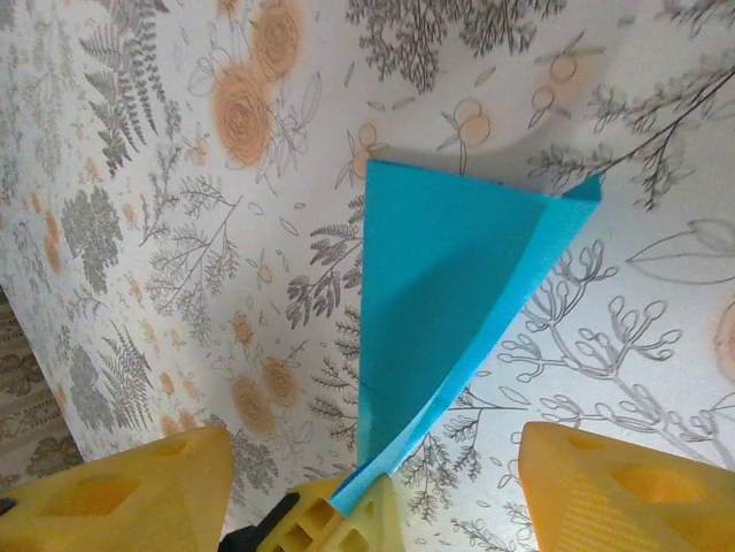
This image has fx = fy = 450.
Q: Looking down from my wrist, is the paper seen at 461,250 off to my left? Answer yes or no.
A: No
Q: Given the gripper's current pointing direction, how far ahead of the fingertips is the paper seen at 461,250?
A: Around 0.075 metres to go.
